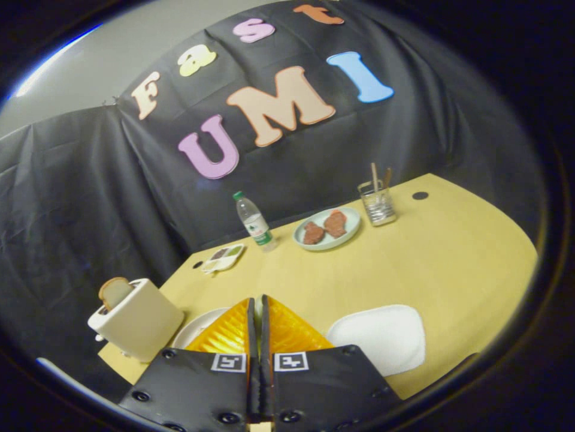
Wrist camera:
the point at (399,199) camera distance (centimeters) ... 61.1
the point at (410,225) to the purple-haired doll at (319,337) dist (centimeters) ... no purple-haired doll visible
pixel of the small dish ... (224,258)
real distance the point at (167,261) to the point at (165,150) (centimeters) ... 70.9
pixel of the white tray ... (379,336)
